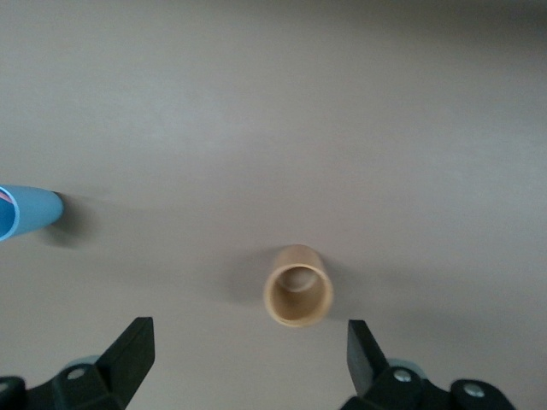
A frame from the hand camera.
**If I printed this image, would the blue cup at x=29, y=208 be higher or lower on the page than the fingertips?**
In the image, the blue cup at x=29, y=208 appears higher than the fingertips.

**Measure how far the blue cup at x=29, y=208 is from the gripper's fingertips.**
Around 17.0 in, I'd say.

